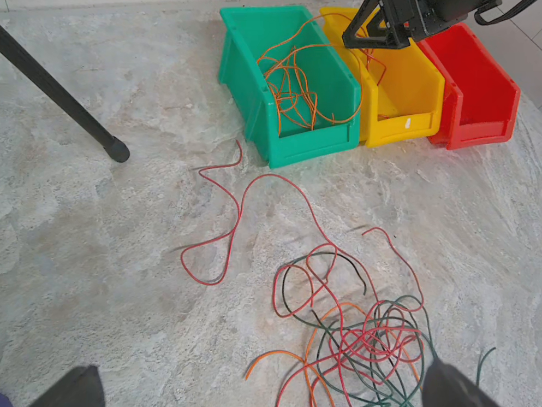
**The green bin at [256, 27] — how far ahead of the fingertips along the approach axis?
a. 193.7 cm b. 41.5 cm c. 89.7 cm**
b

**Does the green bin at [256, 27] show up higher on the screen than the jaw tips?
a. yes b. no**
a

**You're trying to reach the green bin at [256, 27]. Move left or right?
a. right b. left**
b

